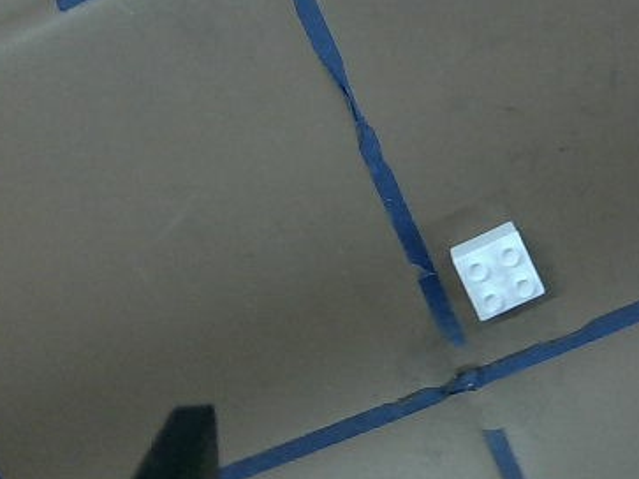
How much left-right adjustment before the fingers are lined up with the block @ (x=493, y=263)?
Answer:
For the block @ (x=493, y=263): 28 mm right.
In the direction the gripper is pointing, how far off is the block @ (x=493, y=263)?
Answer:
201 mm forward.
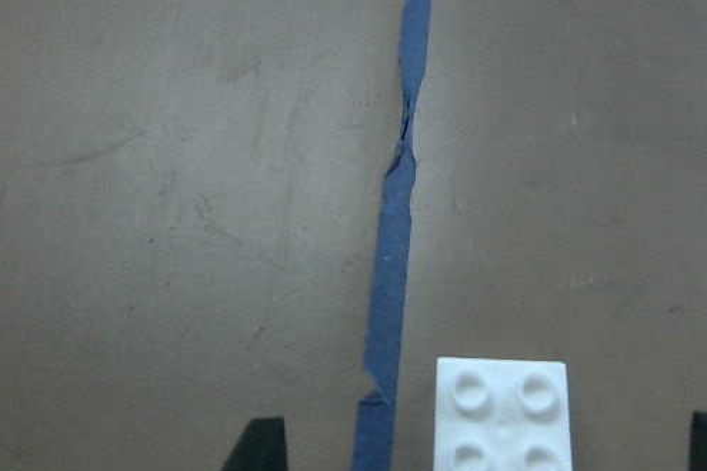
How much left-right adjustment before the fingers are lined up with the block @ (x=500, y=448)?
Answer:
For the block @ (x=500, y=448): 3 mm right.
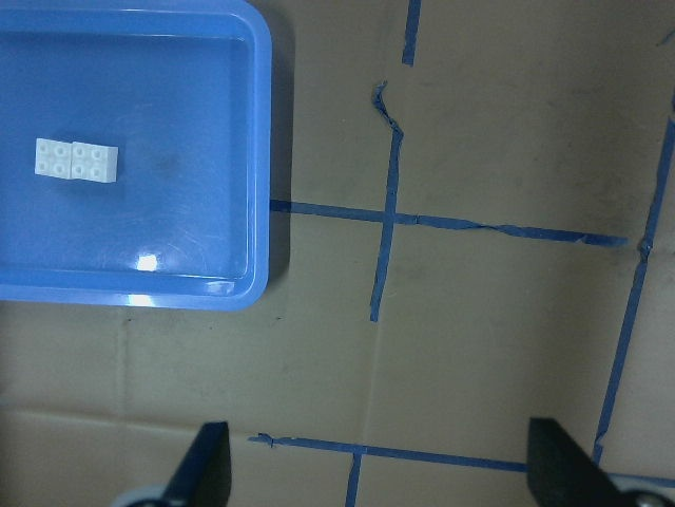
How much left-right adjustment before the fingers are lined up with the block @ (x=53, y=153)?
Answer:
For the block @ (x=53, y=153): 267 mm left.
